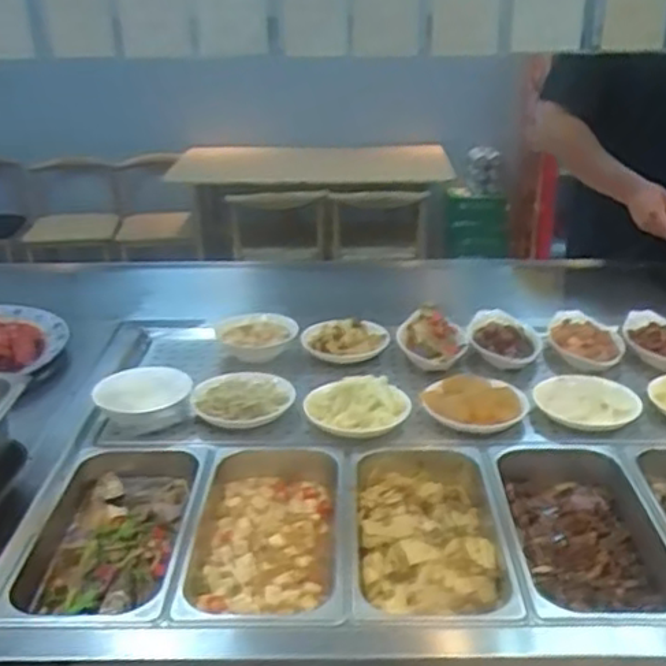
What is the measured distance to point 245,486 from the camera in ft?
3.419

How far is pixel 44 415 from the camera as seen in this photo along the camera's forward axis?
1.177 m

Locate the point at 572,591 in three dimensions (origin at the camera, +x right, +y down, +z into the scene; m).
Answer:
(0.262, 0.283, 0.884)

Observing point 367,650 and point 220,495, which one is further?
point 220,495

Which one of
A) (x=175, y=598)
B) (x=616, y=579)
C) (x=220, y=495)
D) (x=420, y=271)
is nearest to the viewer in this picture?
(x=175, y=598)

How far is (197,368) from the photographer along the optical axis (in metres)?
1.333

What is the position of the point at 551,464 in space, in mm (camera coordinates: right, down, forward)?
(291, 174, 1074)

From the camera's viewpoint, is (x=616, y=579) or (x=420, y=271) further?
(x=420, y=271)

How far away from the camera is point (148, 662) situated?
736 mm

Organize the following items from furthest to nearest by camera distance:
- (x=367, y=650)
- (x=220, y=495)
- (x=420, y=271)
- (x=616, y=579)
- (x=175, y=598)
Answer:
(x=420, y=271) → (x=220, y=495) → (x=616, y=579) → (x=175, y=598) → (x=367, y=650)

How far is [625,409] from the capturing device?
1117 millimetres

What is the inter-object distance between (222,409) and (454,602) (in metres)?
0.422

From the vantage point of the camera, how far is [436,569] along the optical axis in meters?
0.869

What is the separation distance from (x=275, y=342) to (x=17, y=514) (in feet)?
1.605

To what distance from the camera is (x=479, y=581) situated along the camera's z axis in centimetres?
86.2

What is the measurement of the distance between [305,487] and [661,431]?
493 mm

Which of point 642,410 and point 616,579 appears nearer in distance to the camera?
point 616,579

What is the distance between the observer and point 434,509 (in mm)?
1049

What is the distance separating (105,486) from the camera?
3.392 feet

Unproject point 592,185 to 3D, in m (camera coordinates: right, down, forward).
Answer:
(0.559, -0.318, 1.740)

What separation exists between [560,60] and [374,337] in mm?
700

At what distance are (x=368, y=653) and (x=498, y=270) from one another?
123.2cm

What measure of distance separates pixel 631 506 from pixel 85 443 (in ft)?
2.352
